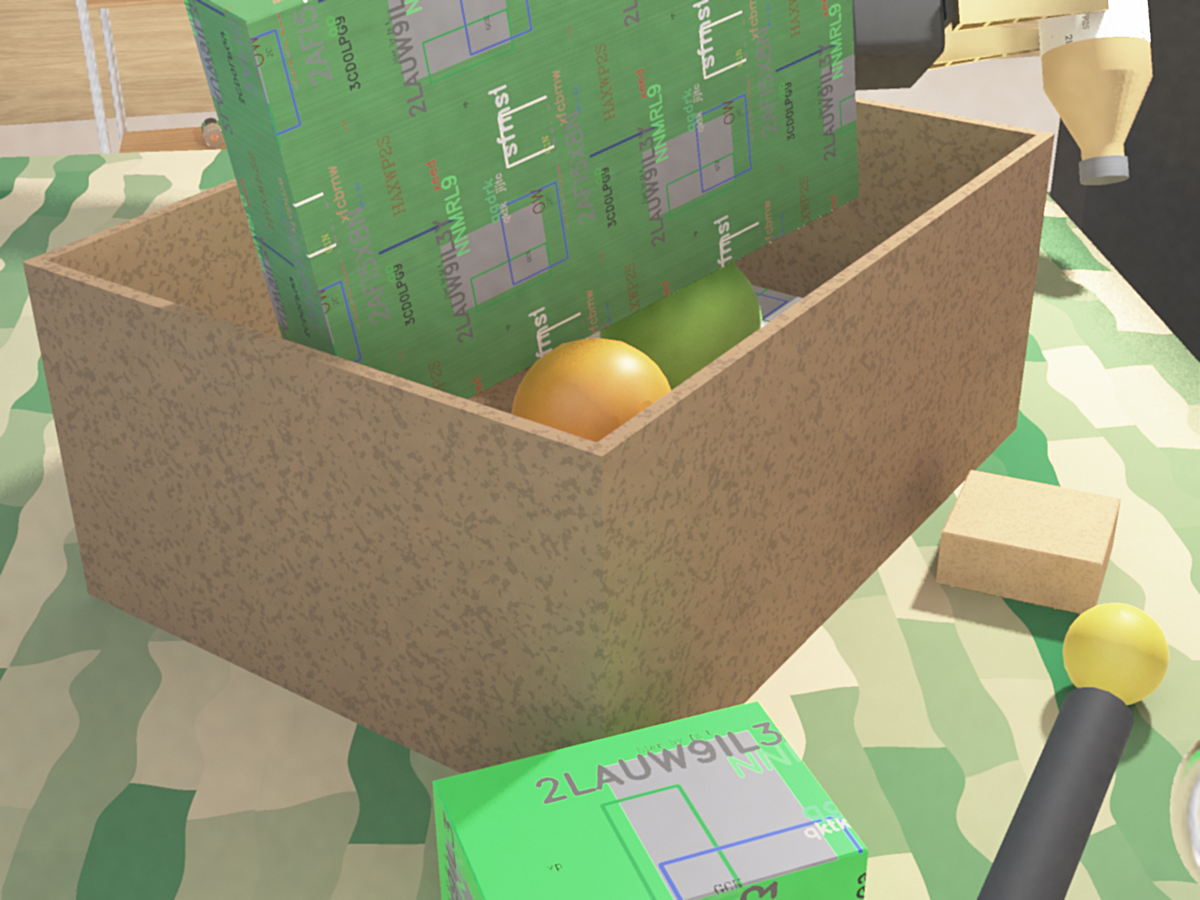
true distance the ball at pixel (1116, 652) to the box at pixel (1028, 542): 0.09 m
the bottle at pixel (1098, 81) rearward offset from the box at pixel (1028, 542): 0.27 m
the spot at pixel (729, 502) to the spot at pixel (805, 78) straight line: 0.22 m
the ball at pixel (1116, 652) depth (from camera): 0.67 m
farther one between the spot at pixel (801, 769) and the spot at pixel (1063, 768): the spot at pixel (801, 769)
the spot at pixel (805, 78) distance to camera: 0.74 m
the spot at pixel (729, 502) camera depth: 0.63 m
